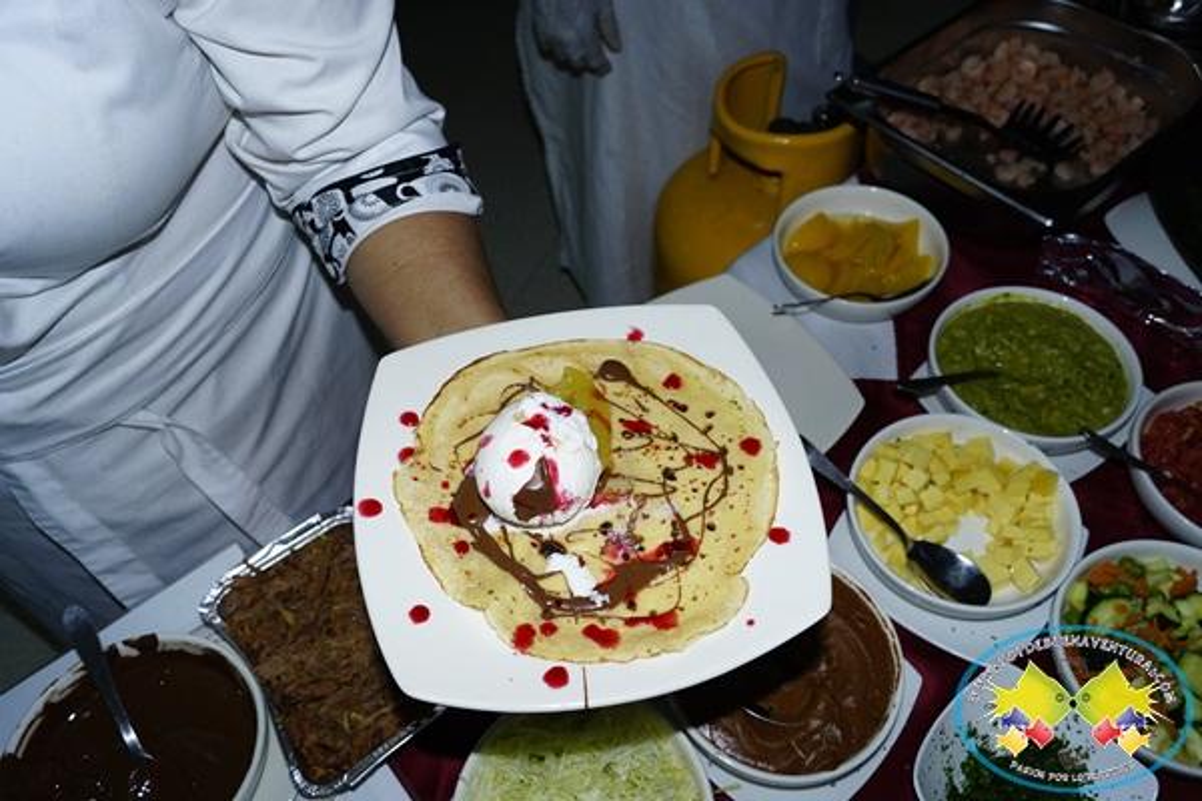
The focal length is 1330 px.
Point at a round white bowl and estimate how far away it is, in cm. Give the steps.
Location: (968, 533)
Opposite edges: (868, 441), (1062, 581)
Span in the image = √((1062 - 868)² + (581 - 441)²) = 239 px
Physical span ≈ 16.6 cm
Distance = focal length × physical span / span in the image = 1330 × 16.6 / 239 = 92.4 cm
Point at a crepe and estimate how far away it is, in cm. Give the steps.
Location: (630, 521)
Opposite edges: (405, 513), (774, 493)
Span in the image = √((774 - 405)² + (513 - 493)²) = 370 px
Physical span ≈ 19.8 cm
Distance = focal length × physical span / span in the image = 1330 × 19.8 / 370 = 71.2 cm
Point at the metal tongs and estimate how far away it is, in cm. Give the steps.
Location: (1010, 131)
Opposite edges: (836, 77), (1082, 145)
Span in the image = √((1082 - 836)² + (145 - 77)²) = 255 px
Physical span ≈ 21.7 cm
Distance = focal length × physical span / span in the image = 1330 × 21.7 / 255 = 113.2 cm
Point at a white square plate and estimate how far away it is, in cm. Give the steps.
Location: (467, 635)
Opposite edges: (359, 551), (820, 511)
Span in the image = √((820 - 359)² + (551 - 511)²) = 463 px
Physical span ≈ 23.8 cm
Distance = focal length × physical span / span in the image = 1330 × 23.8 / 463 = 68.4 cm
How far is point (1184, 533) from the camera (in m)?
0.914
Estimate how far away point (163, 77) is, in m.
0.753
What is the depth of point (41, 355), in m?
0.788
